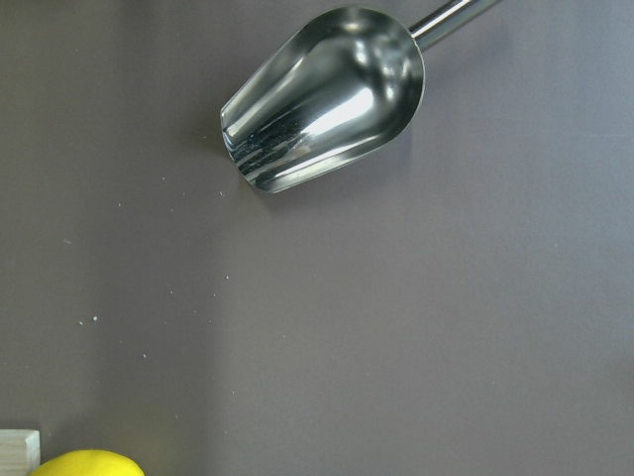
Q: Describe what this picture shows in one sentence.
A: A shiny metal scoop lies on a plain grey surface dotted with small pale specks, with a yellow rounded object and a pale block-like object partly visible in the bottom-left corner.
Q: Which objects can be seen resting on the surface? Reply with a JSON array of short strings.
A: ["metal scoop", "yellow rounded object", "pale block-like object"]
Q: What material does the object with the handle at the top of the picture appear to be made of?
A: It appears to be made of shiny metal, such as stainless steel.
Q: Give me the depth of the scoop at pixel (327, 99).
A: 317 millimetres
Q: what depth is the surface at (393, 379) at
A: 351 millimetres
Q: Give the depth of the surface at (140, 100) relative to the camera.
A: 338 millimetres
